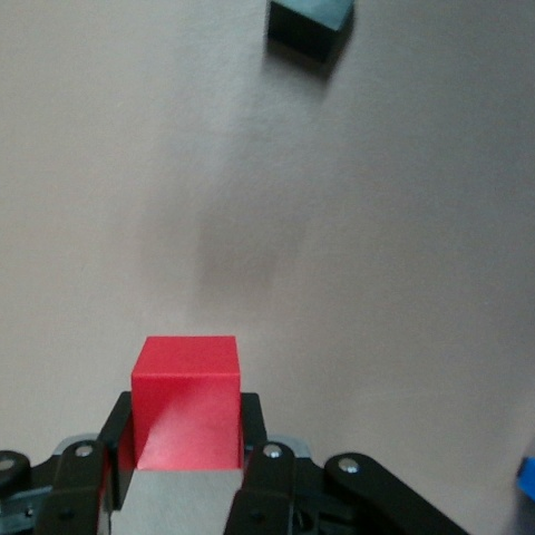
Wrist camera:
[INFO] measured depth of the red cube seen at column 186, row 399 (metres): 0.136
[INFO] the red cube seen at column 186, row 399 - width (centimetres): 3.5
